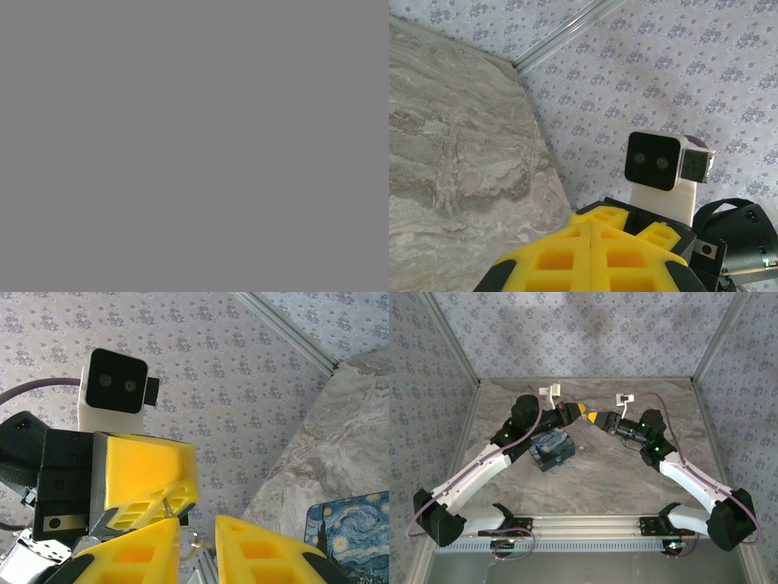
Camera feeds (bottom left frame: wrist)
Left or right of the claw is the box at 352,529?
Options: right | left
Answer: right
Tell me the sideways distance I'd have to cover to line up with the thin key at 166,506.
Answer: left by 1.5 centimetres
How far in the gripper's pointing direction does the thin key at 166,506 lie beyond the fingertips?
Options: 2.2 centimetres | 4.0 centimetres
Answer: 2.2 centimetres
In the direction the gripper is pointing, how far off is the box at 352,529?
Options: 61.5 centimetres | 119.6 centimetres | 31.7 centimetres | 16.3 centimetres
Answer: 16.3 centimetres
